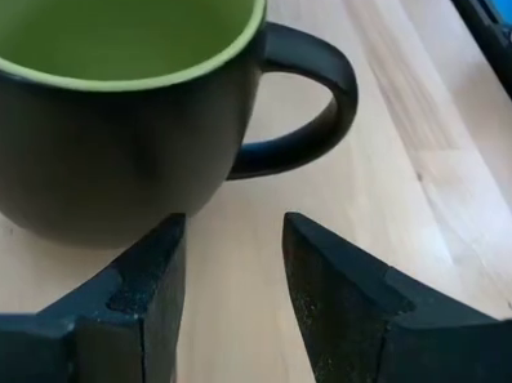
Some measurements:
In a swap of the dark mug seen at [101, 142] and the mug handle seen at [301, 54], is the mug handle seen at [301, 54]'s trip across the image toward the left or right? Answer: left
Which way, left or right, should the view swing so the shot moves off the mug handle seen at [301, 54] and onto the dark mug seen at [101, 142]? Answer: left
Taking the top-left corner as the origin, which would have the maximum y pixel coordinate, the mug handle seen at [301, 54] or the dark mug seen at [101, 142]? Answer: the dark mug
